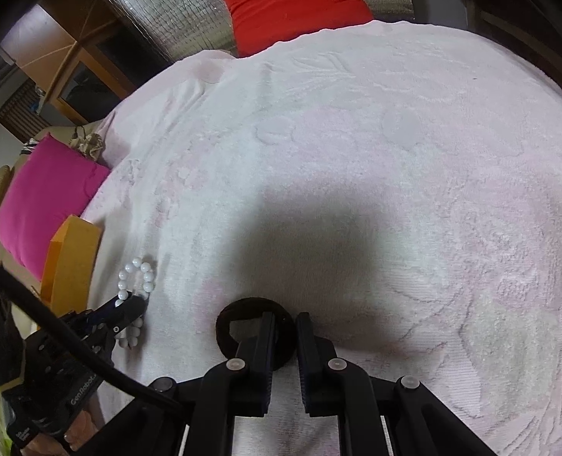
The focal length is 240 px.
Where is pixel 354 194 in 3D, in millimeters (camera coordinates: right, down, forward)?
(47, -22, 148)

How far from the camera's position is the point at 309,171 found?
6.74 inches

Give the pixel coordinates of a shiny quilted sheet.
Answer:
(178,20)

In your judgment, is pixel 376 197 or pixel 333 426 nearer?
pixel 333 426

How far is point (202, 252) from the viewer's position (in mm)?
179

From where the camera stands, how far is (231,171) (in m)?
0.208

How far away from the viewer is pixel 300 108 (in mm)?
215

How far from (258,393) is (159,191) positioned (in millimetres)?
259

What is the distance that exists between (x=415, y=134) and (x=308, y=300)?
0.487ft

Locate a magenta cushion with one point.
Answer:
[46, 201]

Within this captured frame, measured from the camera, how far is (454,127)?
14.4 centimetres

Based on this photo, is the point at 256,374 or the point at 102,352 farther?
the point at 102,352

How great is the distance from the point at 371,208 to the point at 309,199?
0.043m

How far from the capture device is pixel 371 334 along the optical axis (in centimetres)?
10.5

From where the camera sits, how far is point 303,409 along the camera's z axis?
9.8 cm

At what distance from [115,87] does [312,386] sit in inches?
42.50

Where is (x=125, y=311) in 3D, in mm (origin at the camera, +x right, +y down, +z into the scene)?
(-128, 65, 154)

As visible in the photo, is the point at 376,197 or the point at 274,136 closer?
the point at 376,197

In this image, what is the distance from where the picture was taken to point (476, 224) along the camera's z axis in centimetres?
10.8
